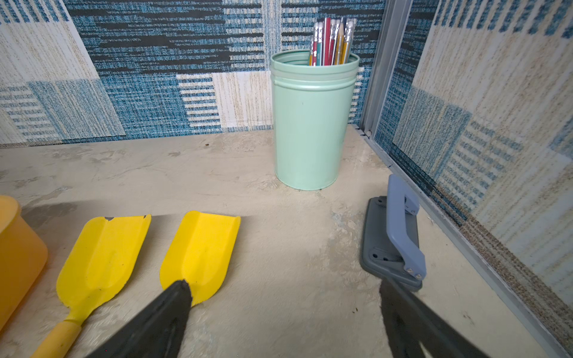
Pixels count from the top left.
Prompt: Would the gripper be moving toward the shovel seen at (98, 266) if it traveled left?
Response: Yes

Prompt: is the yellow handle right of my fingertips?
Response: No

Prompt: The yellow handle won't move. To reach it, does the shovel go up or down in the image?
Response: down

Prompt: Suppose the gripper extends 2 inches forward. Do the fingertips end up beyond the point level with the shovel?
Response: No

